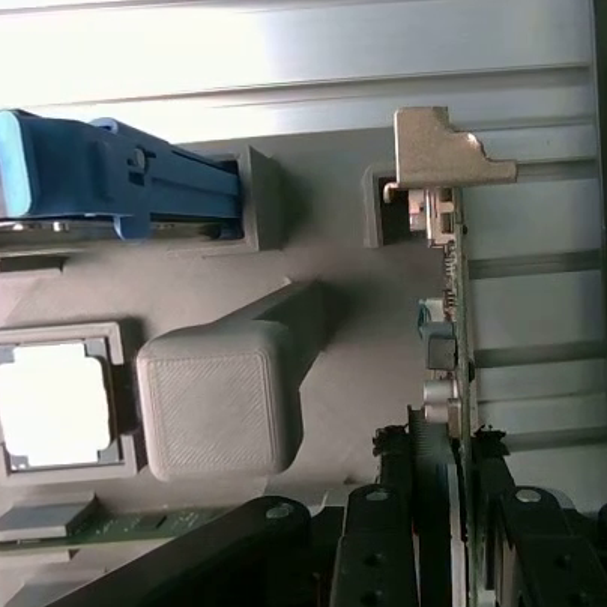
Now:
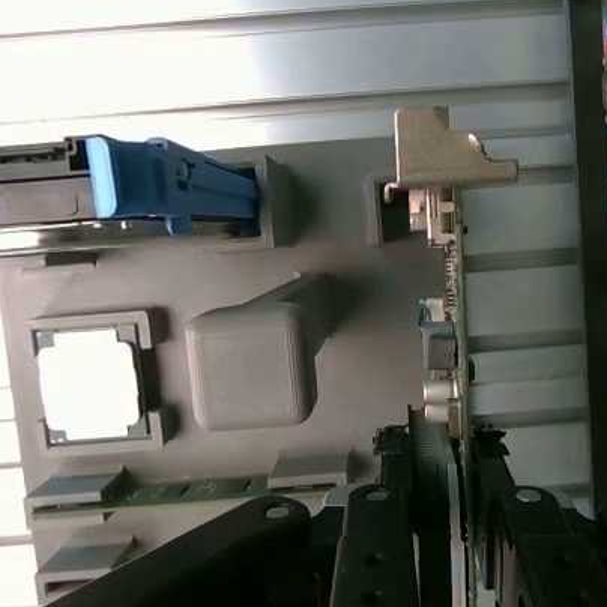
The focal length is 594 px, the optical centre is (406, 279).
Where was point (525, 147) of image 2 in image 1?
[541, 140]
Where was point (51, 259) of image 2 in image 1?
[8, 264]
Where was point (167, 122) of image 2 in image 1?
[146, 110]
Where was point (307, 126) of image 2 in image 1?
[298, 116]
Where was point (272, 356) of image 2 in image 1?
[245, 392]
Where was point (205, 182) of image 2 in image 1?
[170, 175]
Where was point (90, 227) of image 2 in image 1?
[12, 229]
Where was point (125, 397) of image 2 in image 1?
[94, 419]
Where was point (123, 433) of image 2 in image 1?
[93, 458]
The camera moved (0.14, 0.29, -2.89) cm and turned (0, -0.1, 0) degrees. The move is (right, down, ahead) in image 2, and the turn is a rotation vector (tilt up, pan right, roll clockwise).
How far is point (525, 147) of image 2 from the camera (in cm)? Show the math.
In image 1: (541, 140)
Lens distortion: small
Without the rotation = (541, 140) rotated by (0, 0.1, 0) degrees = (542, 140)
Shift in x = 542 - 525 = 17 px
Pixels from centre = 542 - 406 = 136 px
Depth = (focal length * move right - pixels from centre * move ahead) / shift = (594 * 0.14 - 136 * (-2.89)) / 17 = (83.16 - (-393.04)) / 17 = 476.2 / 17 = 28.0 cm
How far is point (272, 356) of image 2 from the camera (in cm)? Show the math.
In image 1: (245, 392)
Lens distortion: small
Without the rotation = (245, 392) rotated by (0, 0.1, 0) degrees = (246, 392)
Shift in y = 392 - 356 = 36 px
Pixels from centre = 392 - 279 = 113 px
Depth = (focal length * move down - pixels from centre * move ahead) / shift = (594 * 0.29 - 113 * (-2.89)) / 36 = (172.26 - (-326.57)) / 36 = 498.83 / 36 = 13.9 cm
